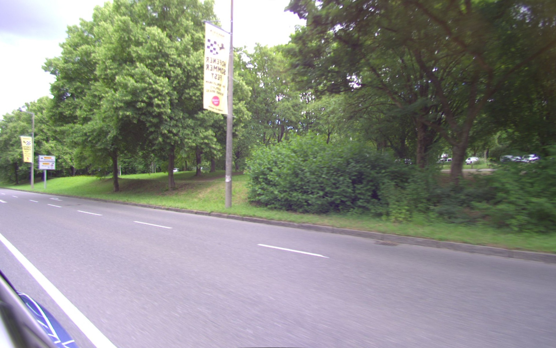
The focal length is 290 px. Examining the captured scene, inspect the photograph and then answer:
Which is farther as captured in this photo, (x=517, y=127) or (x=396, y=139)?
(x=396, y=139)

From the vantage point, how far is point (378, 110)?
85.6 feet

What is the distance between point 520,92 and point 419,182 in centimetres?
672

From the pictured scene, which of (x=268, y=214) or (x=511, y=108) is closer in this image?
(x=268, y=214)

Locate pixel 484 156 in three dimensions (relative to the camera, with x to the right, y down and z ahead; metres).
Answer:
(37.51, -2.81, 51.35)

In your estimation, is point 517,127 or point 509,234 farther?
point 517,127

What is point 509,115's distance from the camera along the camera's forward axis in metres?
13.6

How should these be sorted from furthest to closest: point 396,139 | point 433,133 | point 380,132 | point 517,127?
point 396,139 → point 380,132 → point 433,133 → point 517,127

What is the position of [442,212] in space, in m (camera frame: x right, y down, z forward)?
(5.25, 1.18, 8.97)

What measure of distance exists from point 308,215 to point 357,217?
6.11 feet

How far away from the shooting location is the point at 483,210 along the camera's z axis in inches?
352

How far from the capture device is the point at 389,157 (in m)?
11.0

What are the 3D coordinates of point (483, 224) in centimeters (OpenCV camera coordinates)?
(551, 132, 758)

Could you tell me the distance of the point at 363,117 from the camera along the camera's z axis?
88.5 ft

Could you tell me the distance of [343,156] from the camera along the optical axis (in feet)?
38.9

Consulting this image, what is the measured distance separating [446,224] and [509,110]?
8484mm

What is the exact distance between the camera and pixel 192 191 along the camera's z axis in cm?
2005

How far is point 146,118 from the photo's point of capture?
16991 millimetres

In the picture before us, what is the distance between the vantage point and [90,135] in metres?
22.1

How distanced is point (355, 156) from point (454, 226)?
454 cm

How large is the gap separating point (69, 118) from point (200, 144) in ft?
45.1

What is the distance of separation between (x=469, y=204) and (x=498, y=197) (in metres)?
0.83

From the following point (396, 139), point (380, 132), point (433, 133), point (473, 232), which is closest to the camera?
point (473, 232)
